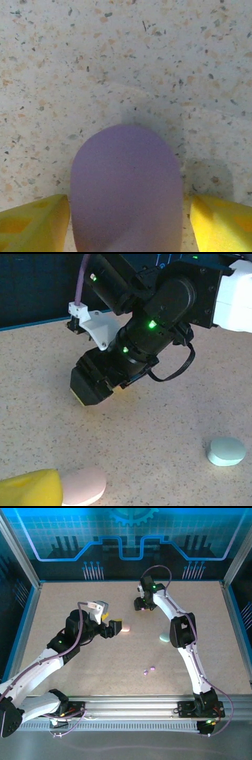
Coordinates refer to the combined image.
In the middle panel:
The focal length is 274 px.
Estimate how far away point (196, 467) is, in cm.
40.7
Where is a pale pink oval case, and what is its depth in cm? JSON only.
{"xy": [83, 486], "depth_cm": 32.2}
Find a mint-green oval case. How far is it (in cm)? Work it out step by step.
Position in the image: (226, 450)
Edges: (205, 451), (245, 451)
Size in pixels = 245 - 205 = 40 px
True size ≈ 6.3 cm
Distance from the camera = focal length · true size / size in pixels = 274 · 6.3 / 40 = 43.2 cm
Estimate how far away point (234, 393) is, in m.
0.55
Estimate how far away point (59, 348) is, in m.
0.51
